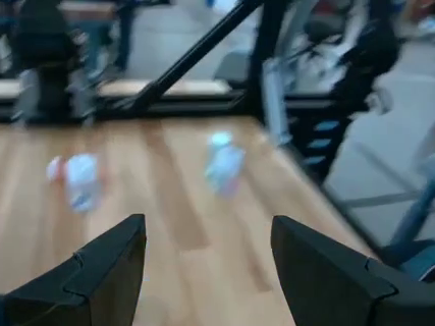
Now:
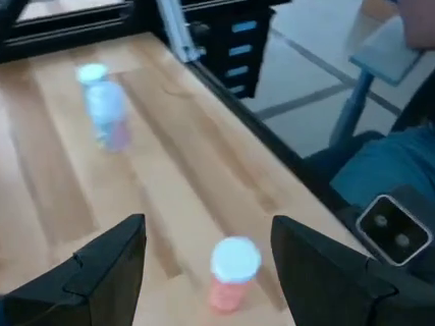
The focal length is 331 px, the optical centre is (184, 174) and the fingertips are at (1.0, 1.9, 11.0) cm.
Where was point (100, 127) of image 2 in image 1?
[216, 176]
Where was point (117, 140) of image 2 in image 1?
[226, 189]
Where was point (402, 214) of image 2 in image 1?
out of view
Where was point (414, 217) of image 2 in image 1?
out of view
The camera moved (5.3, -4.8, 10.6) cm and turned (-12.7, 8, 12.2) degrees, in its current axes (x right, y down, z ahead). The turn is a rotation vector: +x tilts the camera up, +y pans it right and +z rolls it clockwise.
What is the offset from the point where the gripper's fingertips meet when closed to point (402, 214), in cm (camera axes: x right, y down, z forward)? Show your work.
In image 1: out of view, so can't triangulate
Depth: about 22.3 cm
Right of the camera: about 14.9 cm
Down from the camera: about 2.8 cm
Offset = (right, down, depth) - fingertips = (14.9, 2.8, 22.3) - (1.0, 1.9, 11.0) = (13.9, 0.9, 11.3) cm
Between the fingers? no
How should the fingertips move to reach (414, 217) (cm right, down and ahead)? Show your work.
In image 1: out of view, so can't triangulate
Depth: about 21.7 cm
Right of the camera = (x - centre x) * depth / focal length = (414 - 184) * 21.7 / 331 = 15.1 cm
Down from the camera = (y - centre y) * depth / focal length = (217 - 174) * 21.7 / 331 = 2.8 cm
Offset = (right, down, depth) - fingertips = (15.1, 2.8, 21.7) - (1.0, 1.9, 11.0) = (14.1, 0.9, 10.7) cm
Between the fingers? no
